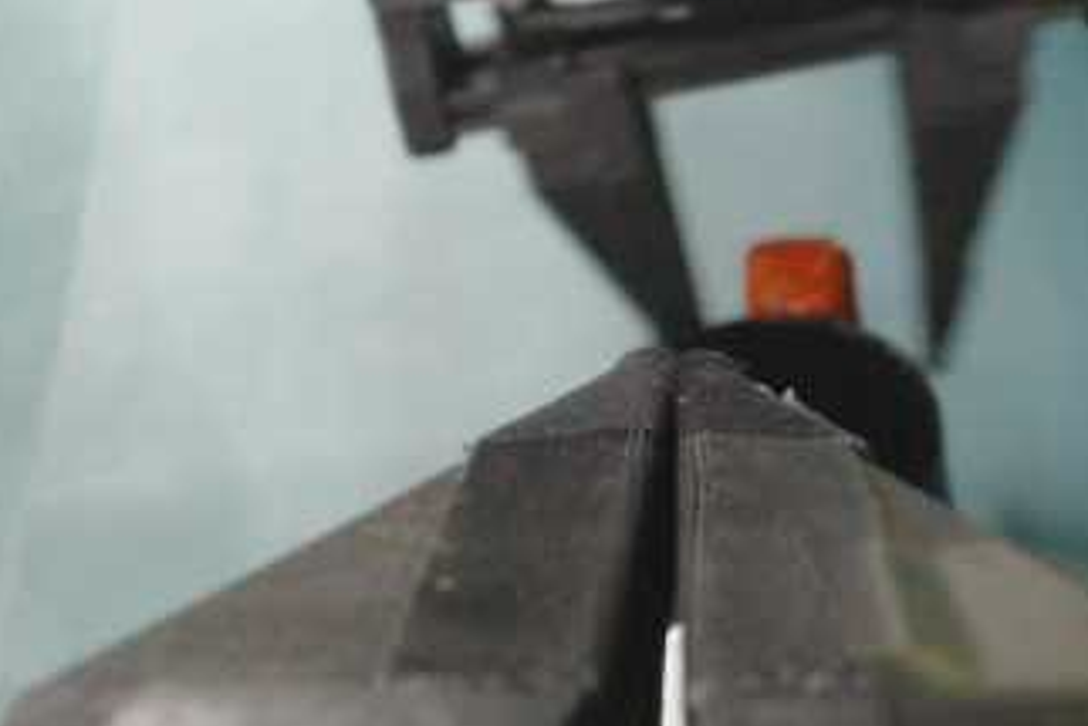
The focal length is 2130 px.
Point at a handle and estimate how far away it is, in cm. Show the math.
Location: (799, 271)
Endpoints: (745, 280), (856, 280)
Span in pixels = 856 - 745 = 111 px
Physical span: about 2.3 cm
Depth = focal length * physical span / span in pixels = 2130 * 2.3 / 111 = 44.1 cm
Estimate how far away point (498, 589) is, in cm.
7.9
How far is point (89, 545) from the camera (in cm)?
50.2
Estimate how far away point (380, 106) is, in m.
0.613
